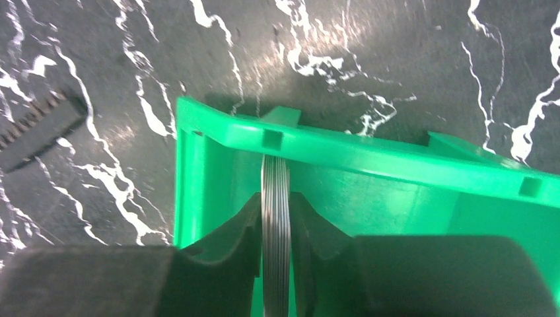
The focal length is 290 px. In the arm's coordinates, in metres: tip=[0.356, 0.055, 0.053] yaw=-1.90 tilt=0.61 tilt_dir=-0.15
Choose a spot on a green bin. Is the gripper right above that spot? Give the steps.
Green bin: at (385, 187)
Spot straight below the gripper: (276, 198)
Offset right in the picture ≈ 0.063 m
Offset up in the picture ≈ -0.005 m (measured in the arm's xy plane; from this camera angle, the point appears above the landing spot)
Picture right, in the arm's axes = (cos(yaw), sin(yaw)) = (cos(-1.90), sin(-1.90)) = (-0.323, -0.946)
Picture up, in the arm's axes = (-sin(yaw), cos(yaw)) = (0.946, -0.323)
Move = offset right · picture right + offset up · picture up = 0.063 · (-0.323, -0.946) + (-0.005) · (0.946, -0.323) = (-0.025, -0.058) m
Target = tip + move = (0.356, 0.055) + (-0.025, -0.058) = (0.331, -0.003) m
Length of the move = √((-0.025)² + (-0.058)²) = 0.063 m
Lined up (within 0.02 m)? 0.063 ≥ 0.02, so no
